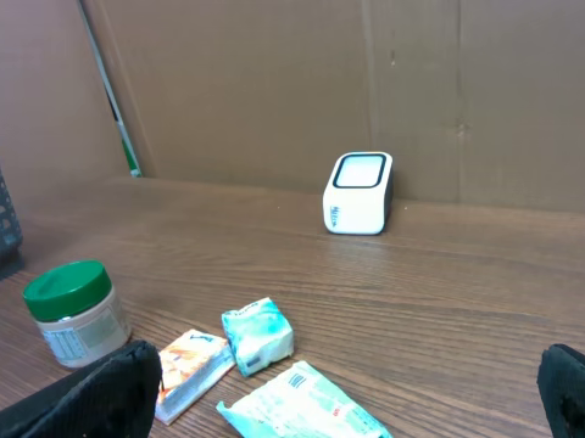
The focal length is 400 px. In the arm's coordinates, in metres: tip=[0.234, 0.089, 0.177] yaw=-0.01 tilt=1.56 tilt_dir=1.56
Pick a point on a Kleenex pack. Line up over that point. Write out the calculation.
Kleenex pack: pixel (260, 332)
Spot straight below the gripper: below the picture
Offset right in the picture ~ -0.099 m
Offset up in the picture ~ 0.201 m
Picture right, in the arm's axes = (cos(yaw), sin(yaw)) = (cos(-0.01), sin(-0.01)) = (1.000, -0.010)
Picture up, in the arm's axes = (-sin(yaw), cos(yaw)) = (0.010, 1.000)
Move = offset right * picture right + offset up * picture up = -0.099 * (1.000, -0.010) + 0.201 * (0.010, 1.000) = (-0.097, 0.202) m
New position = tip + move = (0.234, 0.089) + (-0.097, 0.202) = (0.137, 0.291) m
Length of the move = sqrt((-0.097)**2 + 0.202**2) = 0.224 m
Lined up before the move (within 0.02 m)? 0.224 >= 0.02, so no
